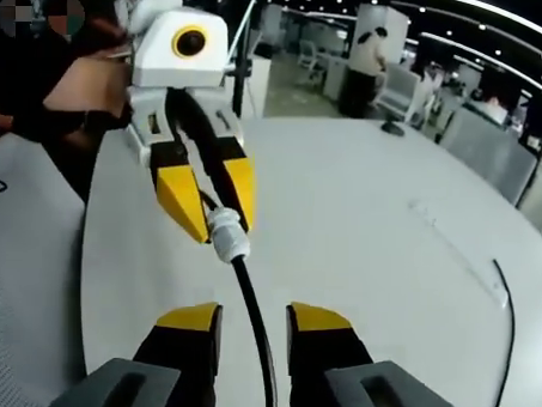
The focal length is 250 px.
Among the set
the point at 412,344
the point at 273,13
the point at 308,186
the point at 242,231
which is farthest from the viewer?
the point at 273,13

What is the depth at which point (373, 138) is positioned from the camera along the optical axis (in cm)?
75.6

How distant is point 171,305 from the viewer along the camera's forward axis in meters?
0.239

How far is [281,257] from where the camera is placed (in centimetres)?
32.4

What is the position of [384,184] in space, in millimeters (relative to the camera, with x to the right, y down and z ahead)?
(255, -37, 526)

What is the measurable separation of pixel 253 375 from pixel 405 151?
2.529 feet

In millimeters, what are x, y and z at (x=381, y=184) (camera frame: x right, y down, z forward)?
(244, -37, 523)

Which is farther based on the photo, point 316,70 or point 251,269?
point 316,70

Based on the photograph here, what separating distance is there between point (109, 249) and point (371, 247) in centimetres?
37.0

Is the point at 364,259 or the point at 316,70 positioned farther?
the point at 316,70

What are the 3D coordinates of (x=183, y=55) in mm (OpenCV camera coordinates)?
(-69, -119, 171)

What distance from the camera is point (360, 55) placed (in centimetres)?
302.9

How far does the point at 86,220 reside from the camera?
0.294 m

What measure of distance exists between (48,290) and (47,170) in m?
0.174

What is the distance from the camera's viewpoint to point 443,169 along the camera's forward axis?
2.272 ft

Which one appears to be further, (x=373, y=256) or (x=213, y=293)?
(x=373, y=256)

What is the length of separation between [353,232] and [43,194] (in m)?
0.460

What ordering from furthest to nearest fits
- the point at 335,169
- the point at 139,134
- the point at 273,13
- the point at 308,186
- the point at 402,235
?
the point at 273,13 → the point at 335,169 → the point at 308,186 → the point at 402,235 → the point at 139,134

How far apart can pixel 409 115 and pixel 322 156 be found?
249.0cm

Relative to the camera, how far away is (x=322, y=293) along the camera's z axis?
11.41 inches

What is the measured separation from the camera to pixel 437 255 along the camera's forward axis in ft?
1.220

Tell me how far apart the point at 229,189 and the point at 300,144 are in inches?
18.48

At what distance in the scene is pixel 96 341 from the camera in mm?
180
